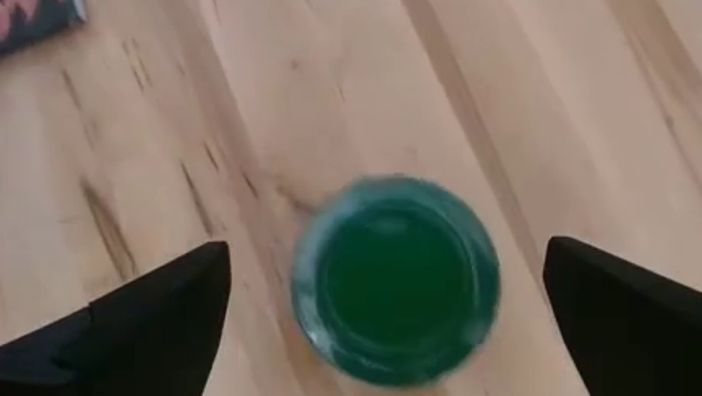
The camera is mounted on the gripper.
Measured from the camera, pixel (508, 224) is 217 mm away.
As far as I can tell, pixel (128, 135) is 233 mm from the camera.
The distance between the camera and pixel (451, 249) comes out to 111 mm.
Pixel (44, 302) lies at roughly 222 mm from the camera.
Looking at pixel (582, 258) and pixel (235, 28), what sits nearer the lens is pixel (582, 258).
The camera sees pixel (407, 156) at a depth of 224 mm.
A straight line from pixel (407, 156) to pixel (582, 258) would be 134 mm long.
distance from pixel (128, 135) to pixel (451, 249) is roughly 176 mm
